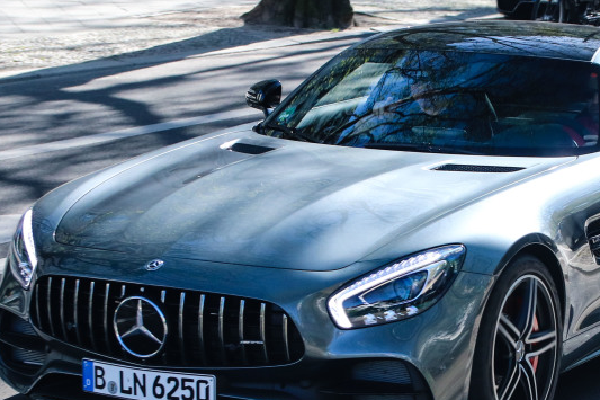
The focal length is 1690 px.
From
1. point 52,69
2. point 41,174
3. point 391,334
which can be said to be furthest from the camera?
point 52,69

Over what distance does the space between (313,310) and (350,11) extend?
1617 cm

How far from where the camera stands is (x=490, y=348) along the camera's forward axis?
592 cm

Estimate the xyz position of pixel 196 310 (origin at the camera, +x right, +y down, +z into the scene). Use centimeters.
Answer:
(-35, 37, 574)

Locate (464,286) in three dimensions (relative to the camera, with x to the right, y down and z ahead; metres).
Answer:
(0.57, 0.30, 5.83)

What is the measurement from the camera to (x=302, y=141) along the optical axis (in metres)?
7.14

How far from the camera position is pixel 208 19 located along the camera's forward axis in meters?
21.8

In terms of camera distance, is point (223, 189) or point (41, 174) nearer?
point (223, 189)

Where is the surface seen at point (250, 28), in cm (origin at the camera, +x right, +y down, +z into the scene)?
(-60, -209, 2102)

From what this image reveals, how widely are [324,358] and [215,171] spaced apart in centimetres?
130

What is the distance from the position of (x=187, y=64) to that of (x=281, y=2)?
369 cm

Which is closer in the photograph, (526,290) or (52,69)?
(526,290)

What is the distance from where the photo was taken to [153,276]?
582 centimetres

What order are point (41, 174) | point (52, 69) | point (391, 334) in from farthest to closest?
point (52, 69) → point (41, 174) → point (391, 334)

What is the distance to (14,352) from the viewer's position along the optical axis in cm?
627

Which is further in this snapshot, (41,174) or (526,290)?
(41,174)

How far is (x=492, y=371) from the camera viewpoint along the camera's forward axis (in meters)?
5.97

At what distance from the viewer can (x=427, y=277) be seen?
579 centimetres

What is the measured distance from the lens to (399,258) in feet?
19.0

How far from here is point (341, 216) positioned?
6.05 meters

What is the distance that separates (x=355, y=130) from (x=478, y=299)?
56.6 inches

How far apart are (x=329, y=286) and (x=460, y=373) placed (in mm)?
578

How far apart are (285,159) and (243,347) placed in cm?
128
